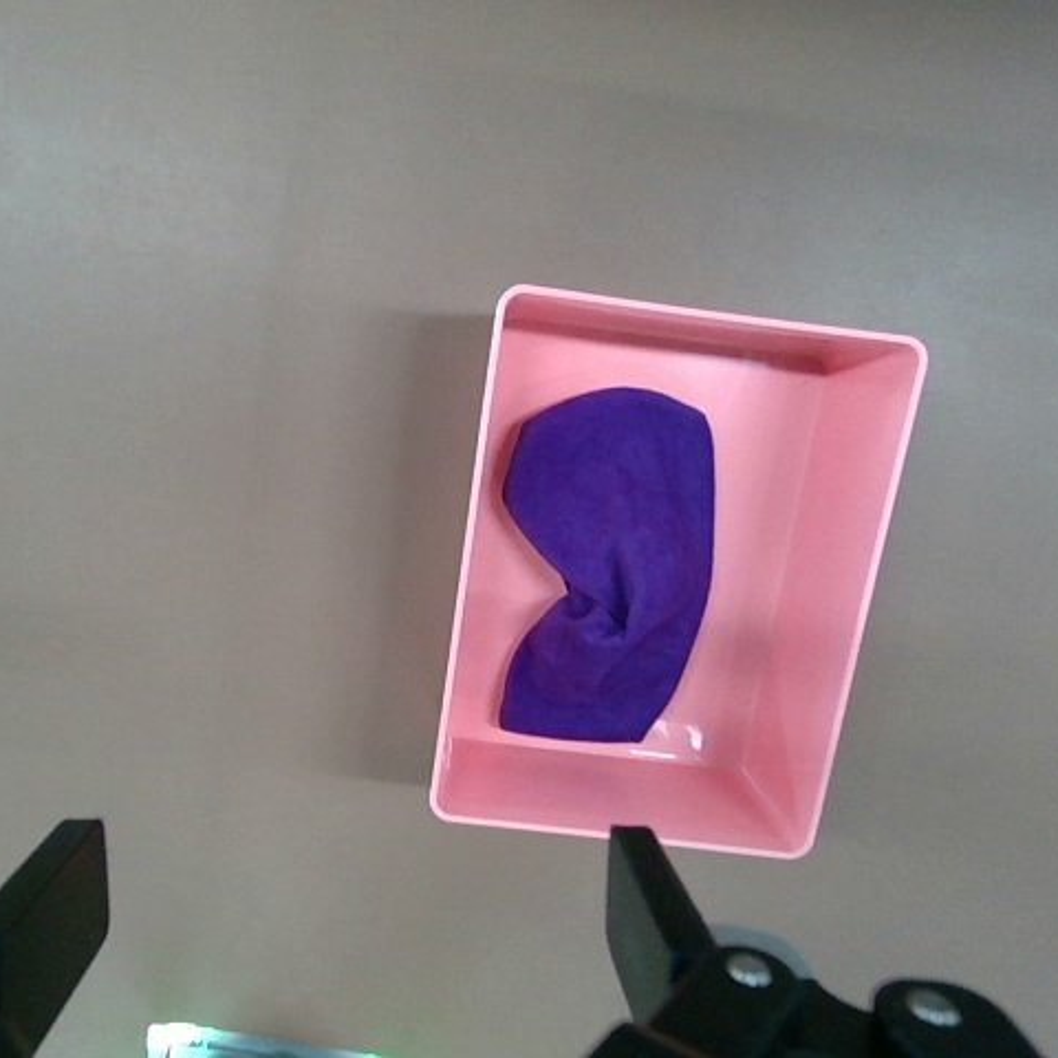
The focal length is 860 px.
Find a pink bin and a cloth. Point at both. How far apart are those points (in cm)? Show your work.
Pink bin: at (810, 406), depth: about 57.2 cm
Cloth: at (609, 483), depth: about 55.7 cm
Difference across the image: about 14.9 cm
Depth difference = 57.2 - 55.7 = 1.5 cm
Total distance = sqrt(difference across the image^2 + depth difference^2) = sqrt(14.9^2 + 1.5^2) = 15.0 cm
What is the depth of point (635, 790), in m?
0.583
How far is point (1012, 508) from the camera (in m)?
0.585
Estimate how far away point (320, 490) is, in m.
0.586
